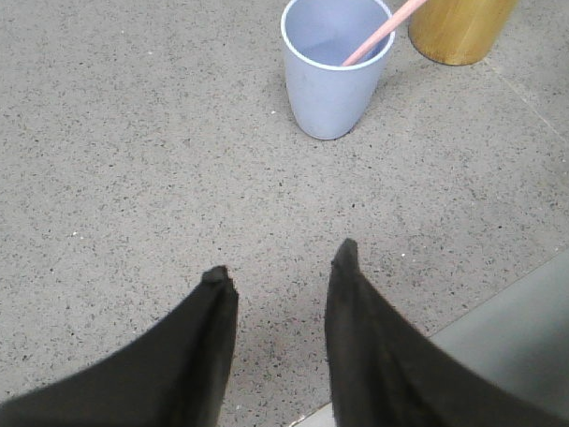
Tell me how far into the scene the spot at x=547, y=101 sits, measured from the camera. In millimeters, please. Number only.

412

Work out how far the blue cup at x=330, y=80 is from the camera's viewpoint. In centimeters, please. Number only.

30.3

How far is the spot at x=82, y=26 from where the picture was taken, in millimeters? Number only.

451

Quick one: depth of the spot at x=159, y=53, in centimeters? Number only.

43.6

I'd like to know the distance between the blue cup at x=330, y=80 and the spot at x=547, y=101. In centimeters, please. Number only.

23.4

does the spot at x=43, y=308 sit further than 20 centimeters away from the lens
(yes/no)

Yes

